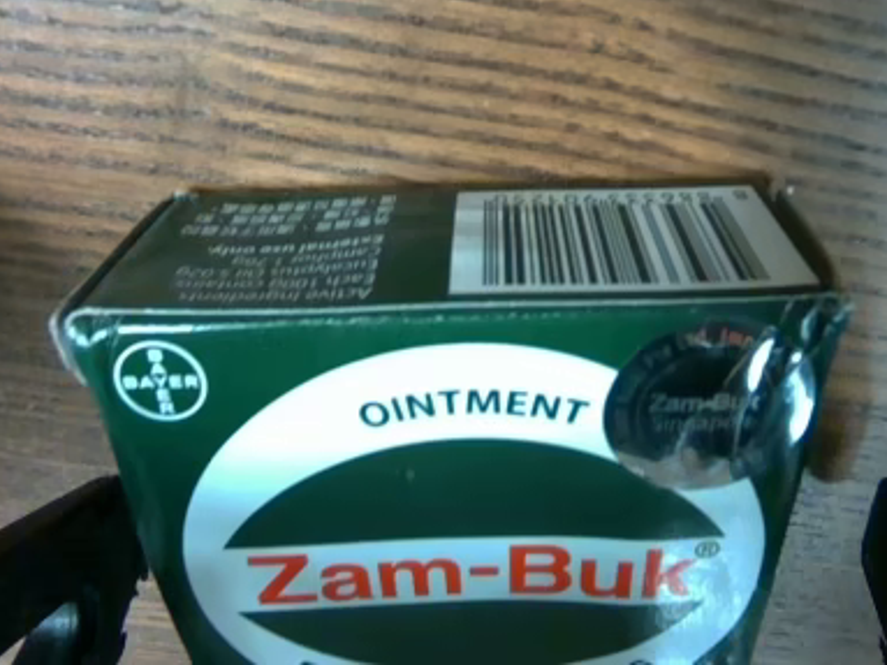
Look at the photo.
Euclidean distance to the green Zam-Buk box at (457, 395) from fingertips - 3.9 cm
